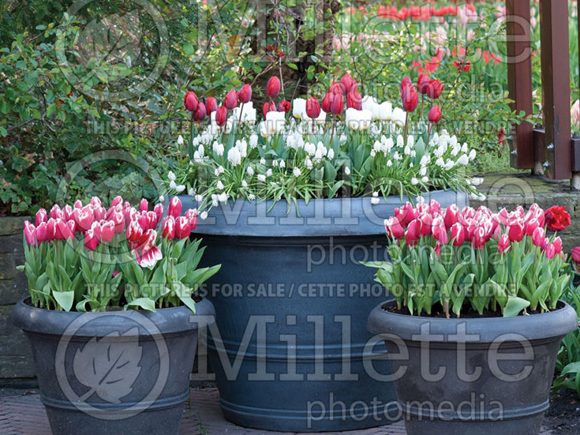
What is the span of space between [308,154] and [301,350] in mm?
740

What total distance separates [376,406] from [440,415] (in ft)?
3.85

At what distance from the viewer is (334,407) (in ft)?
20.4

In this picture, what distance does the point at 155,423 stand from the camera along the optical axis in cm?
562

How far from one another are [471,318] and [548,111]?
3169mm

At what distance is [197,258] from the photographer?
5786 millimetres

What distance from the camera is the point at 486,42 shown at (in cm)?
916

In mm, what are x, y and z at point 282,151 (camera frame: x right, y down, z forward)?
(-27, -246, 6153)

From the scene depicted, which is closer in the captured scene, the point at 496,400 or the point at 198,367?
the point at 496,400

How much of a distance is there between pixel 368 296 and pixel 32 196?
2.28m

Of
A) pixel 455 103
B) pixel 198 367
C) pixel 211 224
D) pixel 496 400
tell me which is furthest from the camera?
pixel 455 103

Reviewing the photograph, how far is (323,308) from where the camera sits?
19.8ft

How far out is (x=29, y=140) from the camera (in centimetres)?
781

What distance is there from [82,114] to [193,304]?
2.10 meters

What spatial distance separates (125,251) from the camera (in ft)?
17.9

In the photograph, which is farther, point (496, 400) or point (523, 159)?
point (523, 159)

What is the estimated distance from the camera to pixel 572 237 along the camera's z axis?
25.1 ft

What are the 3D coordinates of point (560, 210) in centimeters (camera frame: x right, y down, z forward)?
(103, -3, 622)

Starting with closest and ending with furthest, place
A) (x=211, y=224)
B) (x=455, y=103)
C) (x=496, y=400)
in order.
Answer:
(x=496, y=400), (x=211, y=224), (x=455, y=103)

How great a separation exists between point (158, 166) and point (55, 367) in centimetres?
211

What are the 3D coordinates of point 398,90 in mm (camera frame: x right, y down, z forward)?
(611, -718, 9265)

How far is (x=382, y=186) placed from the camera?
6031 millimetres
